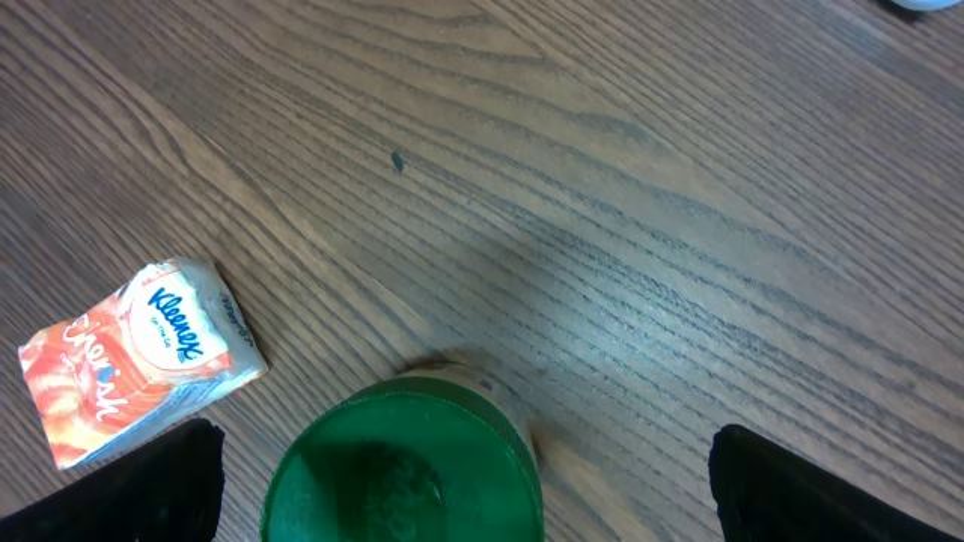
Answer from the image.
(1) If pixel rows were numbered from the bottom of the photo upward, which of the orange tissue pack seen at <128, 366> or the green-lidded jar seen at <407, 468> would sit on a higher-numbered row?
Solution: the orange tissue pack
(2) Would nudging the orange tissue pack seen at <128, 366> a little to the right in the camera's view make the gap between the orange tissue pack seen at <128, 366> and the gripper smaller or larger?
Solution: smaller
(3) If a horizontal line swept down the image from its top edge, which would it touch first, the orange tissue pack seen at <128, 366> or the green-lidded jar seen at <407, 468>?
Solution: the orange tissue pack
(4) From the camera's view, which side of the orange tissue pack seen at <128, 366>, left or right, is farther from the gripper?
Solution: left
